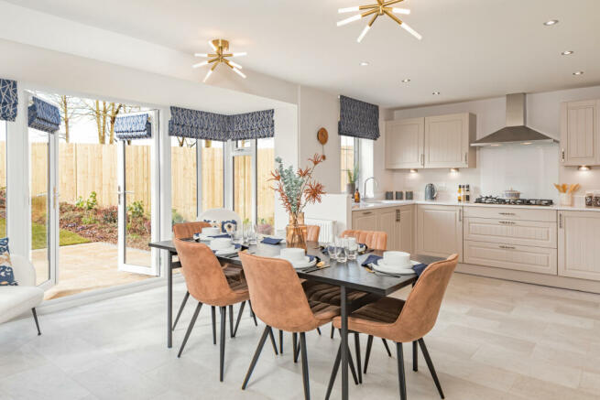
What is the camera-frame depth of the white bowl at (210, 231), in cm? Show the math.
Edge pixels: (201, 232), (220, 231)
True size parallel to the image plane ~ 14.8 cm
Size in the image = sqrt((220 - 201)**2 + (232 - 231)**2) = 19 px
Focal length ~ 400 px
Depth = focal length * true size / size in the image = 400 * 14.8 / 19 = 311.6 cm
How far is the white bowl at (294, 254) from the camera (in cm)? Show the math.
Edge pixels: (279, 255), (305, 255)
True size parallel to the image plane ~ 14.5 cm
Size in the image = 305 - 279 = 26 px
Depth = focal length * true size / size in the image = 400 * 14.5 / 26 = 223.1 cm
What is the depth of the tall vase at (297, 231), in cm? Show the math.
Edge pixels: (299, 212), (298, 247)
True size parallel to the image plane ~ 23.8 cm
Size in the image = sqrt((299 - 298)**2 + (247 - 212)**2) = 35 px
Depth = focal length * true size / size in the image = 400 * 23.8 / 35 = 272.0 cm
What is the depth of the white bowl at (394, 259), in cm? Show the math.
Edge pixels: (382, 258), (410, 261)
True size parallel to the image plane ~ 15.1 cm
Size in the image = sqrt((410 - 382)**2 + (261 - 258)**2) = 28 px
Depth = focal length * true size / size in the image = 400 * 15.1 / 28 = 215.7 cm
